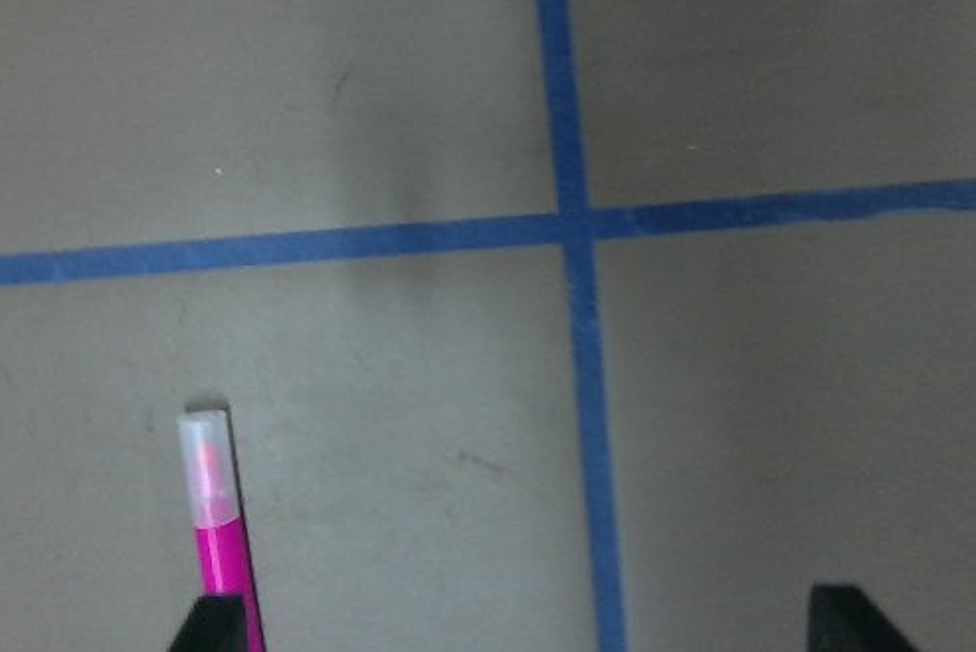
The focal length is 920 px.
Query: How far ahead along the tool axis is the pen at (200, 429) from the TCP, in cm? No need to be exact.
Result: about 14 centimeters
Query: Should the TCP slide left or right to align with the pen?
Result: left
